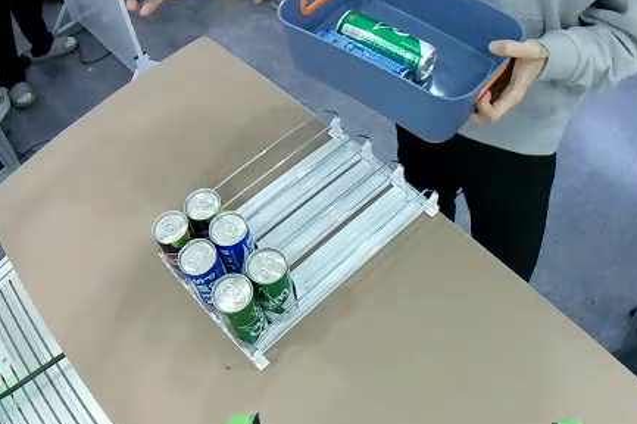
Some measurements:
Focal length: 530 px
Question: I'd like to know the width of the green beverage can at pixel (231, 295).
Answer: 0.045 metres

